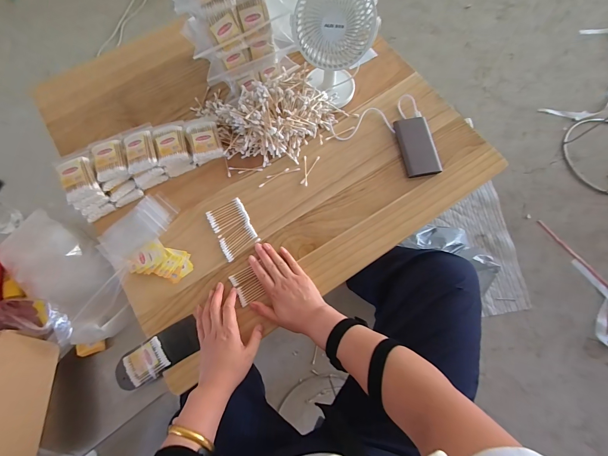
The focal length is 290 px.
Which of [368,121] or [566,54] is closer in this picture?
[368,121]

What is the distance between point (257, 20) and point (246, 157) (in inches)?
9.40

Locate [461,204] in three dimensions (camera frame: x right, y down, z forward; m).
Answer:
(0.609, -0.089, 1.108)

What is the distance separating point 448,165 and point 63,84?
0.865 metres

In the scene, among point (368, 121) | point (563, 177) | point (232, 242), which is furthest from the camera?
point (563, 177)

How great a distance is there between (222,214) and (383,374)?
1.313 ft

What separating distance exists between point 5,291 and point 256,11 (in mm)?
717

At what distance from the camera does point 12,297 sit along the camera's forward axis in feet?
1.872

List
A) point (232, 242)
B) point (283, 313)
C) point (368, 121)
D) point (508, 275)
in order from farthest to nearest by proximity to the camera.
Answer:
1. point (508, 275)
2. point (368, 121)
3. point (232, 242)
4. point (283, 313)

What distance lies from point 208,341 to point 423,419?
33.1 centimetres

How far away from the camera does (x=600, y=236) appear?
1.055 meters

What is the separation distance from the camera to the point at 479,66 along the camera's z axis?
4.175ft

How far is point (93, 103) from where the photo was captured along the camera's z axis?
0.641 meters

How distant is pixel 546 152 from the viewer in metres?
1.144

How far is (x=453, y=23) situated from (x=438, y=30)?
0.313 feet

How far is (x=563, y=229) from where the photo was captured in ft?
3.674

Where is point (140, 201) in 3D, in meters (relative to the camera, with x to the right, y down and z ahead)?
(-0.327, -0.054, 0.573)

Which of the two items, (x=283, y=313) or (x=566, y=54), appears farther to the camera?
(x=566, y=54)

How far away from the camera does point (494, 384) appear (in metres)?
0.898

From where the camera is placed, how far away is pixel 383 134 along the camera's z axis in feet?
2.037

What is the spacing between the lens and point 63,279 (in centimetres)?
52.7

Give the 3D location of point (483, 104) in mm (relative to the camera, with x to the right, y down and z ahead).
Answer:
(741, -510, 1183)

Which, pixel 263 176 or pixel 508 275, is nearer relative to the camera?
pixel 263 176
